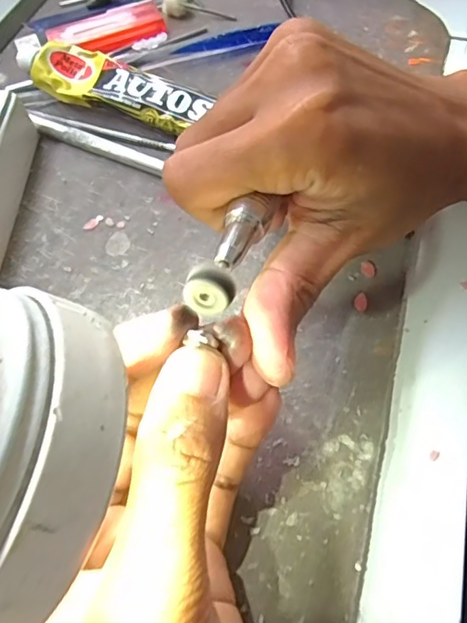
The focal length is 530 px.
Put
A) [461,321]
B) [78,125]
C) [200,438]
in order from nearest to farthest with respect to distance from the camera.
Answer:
[200,438], [461,321], [78,125]

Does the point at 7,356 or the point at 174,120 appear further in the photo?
the point at 174,120

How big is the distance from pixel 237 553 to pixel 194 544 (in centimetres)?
6.8

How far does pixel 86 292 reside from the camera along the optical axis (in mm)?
231

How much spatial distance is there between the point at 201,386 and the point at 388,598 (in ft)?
0.318

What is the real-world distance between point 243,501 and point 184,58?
0.220m

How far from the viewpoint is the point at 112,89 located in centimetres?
25.0

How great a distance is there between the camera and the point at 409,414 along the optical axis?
0.199 meters

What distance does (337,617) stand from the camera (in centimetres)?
17.9

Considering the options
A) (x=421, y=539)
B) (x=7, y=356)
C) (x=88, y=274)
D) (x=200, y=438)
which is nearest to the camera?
(x=7, y=356)

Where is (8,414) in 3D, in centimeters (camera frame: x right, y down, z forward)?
(-3.3, 1.4, 9.1)

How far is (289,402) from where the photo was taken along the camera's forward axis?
204 mm

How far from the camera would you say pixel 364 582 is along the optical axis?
0.600 ft

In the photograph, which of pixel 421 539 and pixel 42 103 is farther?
pixel 42 103

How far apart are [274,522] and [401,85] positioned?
0.503ft

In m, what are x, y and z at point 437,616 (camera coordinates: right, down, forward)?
(0.064, 0.090, 0.176)

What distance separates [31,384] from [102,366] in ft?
0.043

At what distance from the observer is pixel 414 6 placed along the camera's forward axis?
10.99 inches

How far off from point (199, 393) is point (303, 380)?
74 mm

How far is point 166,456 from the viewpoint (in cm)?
13.1

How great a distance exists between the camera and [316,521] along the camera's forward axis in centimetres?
18.9

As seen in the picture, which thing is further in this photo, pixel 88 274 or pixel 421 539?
pixel 88 274

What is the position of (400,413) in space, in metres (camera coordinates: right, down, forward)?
(0.063, 0.036, 0.200)
